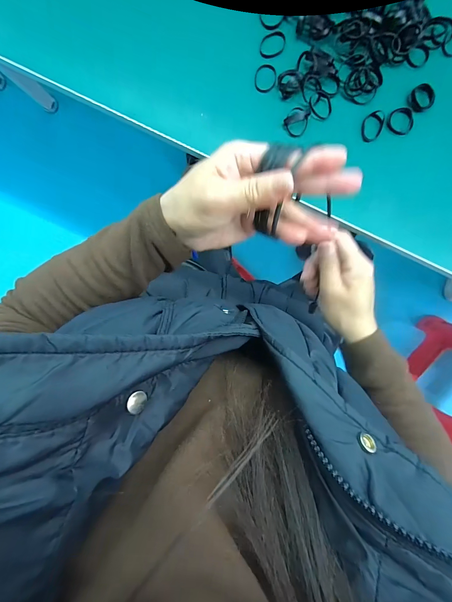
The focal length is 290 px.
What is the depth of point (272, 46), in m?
0.311
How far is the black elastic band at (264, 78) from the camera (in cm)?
31.8
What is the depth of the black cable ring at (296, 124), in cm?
31.9
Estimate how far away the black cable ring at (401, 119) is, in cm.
32.4
